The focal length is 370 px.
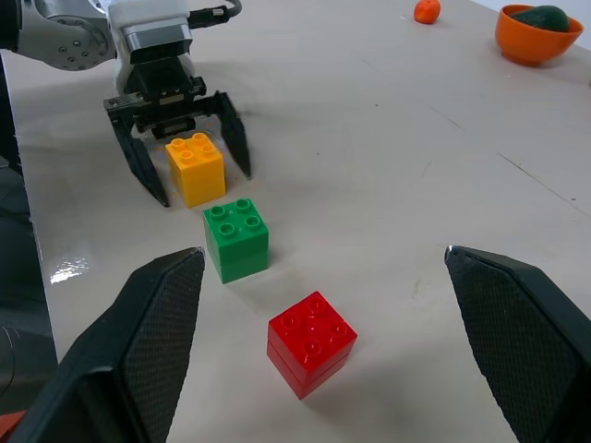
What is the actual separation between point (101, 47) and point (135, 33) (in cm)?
8.0

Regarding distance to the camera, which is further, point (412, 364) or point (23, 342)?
point (23, 342)

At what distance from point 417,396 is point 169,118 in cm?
25.6

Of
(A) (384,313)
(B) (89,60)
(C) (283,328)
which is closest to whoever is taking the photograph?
(C) (283,328)

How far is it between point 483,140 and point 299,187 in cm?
20.2

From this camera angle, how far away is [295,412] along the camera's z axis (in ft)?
0.58

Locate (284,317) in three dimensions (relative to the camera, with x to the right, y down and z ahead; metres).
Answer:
(-0.003, 0.045, 0.171)

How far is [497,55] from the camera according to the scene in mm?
518

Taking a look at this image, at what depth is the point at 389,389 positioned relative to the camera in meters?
0.18

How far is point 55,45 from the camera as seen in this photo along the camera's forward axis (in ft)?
0.89

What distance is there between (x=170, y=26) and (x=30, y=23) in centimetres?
10.7

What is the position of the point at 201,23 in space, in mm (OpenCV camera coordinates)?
(-69, -152, 279)

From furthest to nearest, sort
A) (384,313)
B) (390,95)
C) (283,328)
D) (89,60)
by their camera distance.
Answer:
(390,95) > (89,60) > (384,313) > (283,328)

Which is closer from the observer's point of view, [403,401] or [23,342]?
[403,401]

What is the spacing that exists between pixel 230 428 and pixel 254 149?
0.703 feet

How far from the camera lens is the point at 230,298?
217 millimetres

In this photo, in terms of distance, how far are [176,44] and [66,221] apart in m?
0.14

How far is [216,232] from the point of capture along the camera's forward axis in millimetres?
205

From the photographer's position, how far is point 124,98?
0.27m

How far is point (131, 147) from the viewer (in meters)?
0.26

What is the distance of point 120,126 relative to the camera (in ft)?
0.87

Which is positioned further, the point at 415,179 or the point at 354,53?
the point at 354,53

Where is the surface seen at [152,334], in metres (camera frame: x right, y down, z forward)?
(-0.025, 0.021, 0.066)
